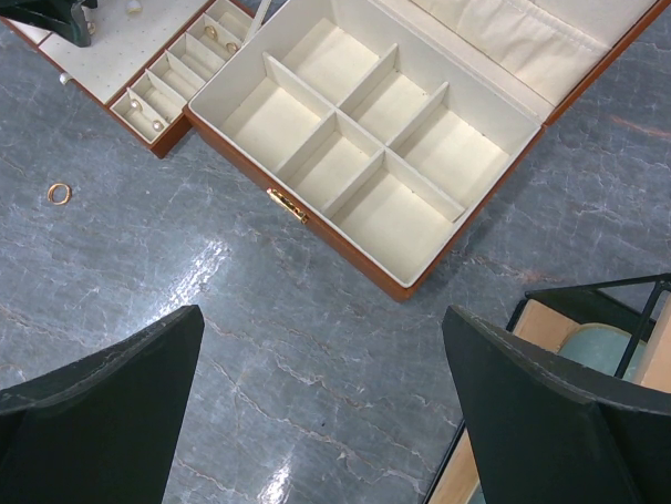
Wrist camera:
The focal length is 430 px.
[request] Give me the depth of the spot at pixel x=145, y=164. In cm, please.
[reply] about 39.3 cm
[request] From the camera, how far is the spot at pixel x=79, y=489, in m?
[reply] about 0.076 m
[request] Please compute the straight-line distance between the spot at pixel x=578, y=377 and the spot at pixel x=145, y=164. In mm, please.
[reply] about 394 mm
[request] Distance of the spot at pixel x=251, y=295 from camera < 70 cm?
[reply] yes
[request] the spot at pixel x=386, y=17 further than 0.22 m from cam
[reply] yes
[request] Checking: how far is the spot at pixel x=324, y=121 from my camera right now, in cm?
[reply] about 36.0 cm
